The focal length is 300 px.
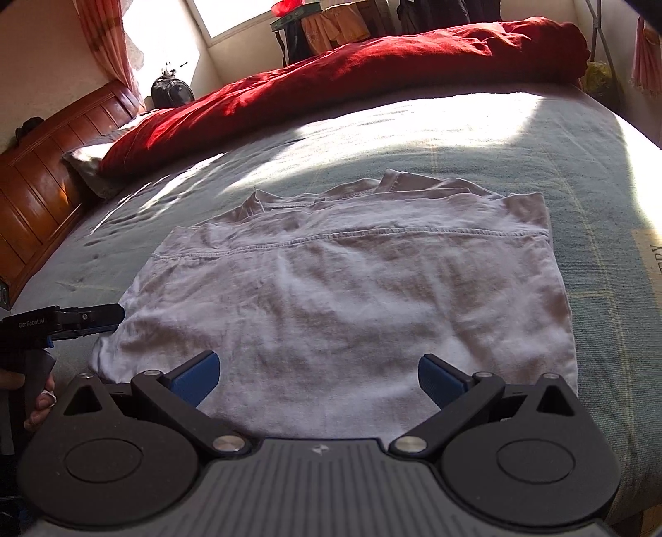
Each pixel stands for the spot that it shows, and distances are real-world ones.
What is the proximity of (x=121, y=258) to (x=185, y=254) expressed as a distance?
235 mm

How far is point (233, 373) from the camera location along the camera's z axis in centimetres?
21.7

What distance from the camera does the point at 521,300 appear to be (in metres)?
0.177

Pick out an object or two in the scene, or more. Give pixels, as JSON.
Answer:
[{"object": "wooden headboard", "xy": [46, 182]}]

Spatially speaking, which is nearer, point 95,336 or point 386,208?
point 386,208

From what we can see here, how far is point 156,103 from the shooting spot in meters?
1.583

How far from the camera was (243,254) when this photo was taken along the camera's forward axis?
0.320 m

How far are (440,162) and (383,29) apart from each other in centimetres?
171.5

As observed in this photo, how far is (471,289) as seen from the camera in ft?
0.651

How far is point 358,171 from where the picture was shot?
378 mm

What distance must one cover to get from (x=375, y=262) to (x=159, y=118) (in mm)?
1272

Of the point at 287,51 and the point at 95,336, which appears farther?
the point at 287,51

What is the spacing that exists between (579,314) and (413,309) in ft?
0.420

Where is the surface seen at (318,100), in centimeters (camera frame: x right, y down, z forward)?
(-0.5, -47.0, 69.3)

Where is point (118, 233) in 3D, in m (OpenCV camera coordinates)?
(-0.487, -0.123, 0.623)

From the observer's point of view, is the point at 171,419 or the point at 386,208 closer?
the point at 171,419

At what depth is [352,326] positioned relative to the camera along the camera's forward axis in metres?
0.209

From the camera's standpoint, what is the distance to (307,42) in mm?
1452
